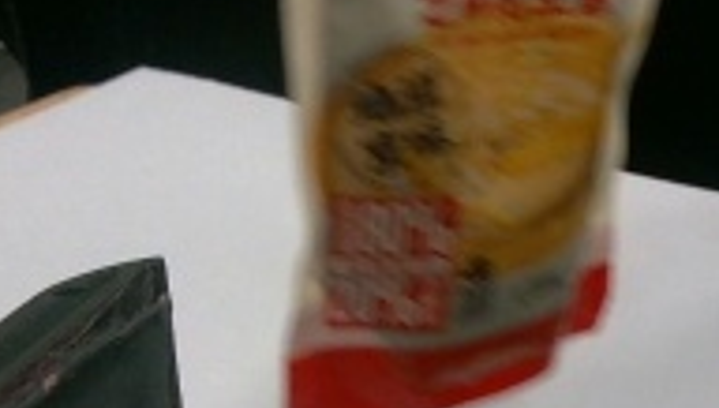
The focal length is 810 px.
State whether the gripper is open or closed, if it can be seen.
Can't tell; no gripper clearly visible
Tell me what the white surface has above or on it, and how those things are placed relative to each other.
A red, white and yellow food packet is to the right of a dark object, both in front of the white surface.
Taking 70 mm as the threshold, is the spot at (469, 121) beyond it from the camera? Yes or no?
yes
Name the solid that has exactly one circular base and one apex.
A cone
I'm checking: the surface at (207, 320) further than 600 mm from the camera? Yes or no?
no
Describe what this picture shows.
A blurry close-up shows a colorful printed packet and a dark object at the lower left, with a white surface and a dark background behind them.
